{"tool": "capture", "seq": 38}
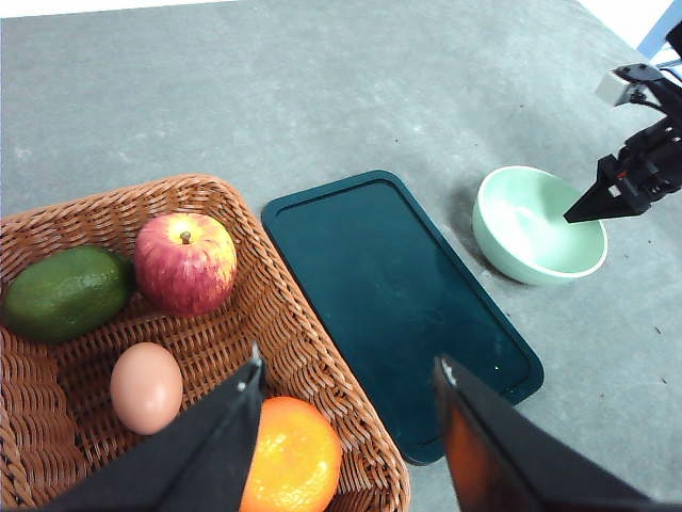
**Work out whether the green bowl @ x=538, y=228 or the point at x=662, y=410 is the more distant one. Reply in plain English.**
When the green bowl @ x=538, y=228 and the point at x=662, y=410 are compared by camera distance, the farther is the green bowl @ x=538, y=228.

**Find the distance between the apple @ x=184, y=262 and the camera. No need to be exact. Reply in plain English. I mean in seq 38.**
Relative to the camera, the apple @ x=184, y=262 sits at a depth of 33 centimetres.

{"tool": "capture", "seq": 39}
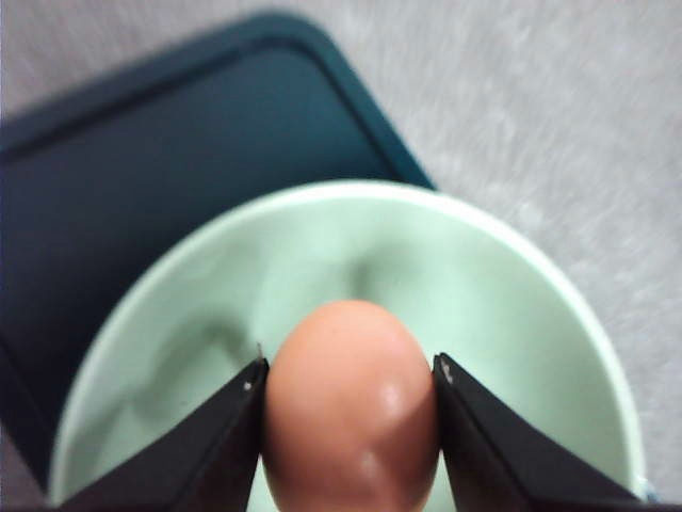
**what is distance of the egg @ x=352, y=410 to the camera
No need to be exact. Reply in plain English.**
Along the camera's viewing axis, the egg @ x=352, y=410 is 10 centimetres out.

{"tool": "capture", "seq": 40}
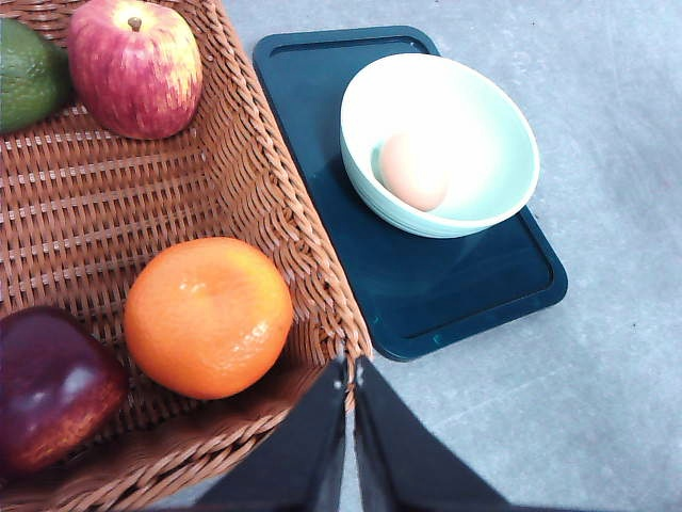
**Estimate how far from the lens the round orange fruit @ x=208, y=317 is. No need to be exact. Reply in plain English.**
The distance between the lens and the round orange fruit @ x=208, y=317 is 21 centimetres.

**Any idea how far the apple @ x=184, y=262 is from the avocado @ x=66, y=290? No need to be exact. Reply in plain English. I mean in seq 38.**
From the apple @ x=184, y=262 to the avocado @ x=66, y=290 it is 7 centimetres.

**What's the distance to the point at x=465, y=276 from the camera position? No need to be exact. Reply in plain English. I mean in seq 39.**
Seen from the camera, the point at x=465, y=276 lies at a depth of 15 centimetres.

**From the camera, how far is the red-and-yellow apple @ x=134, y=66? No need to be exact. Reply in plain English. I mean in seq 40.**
The red-and-yellow apple @ x=134, y=66 is at a depth of 25 centimetres.

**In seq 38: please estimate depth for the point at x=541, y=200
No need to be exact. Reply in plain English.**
Along the camera's viewing axis, the point at x=541, y=200 is 55 centimetres out.

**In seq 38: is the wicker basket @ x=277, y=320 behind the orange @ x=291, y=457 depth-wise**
Yes

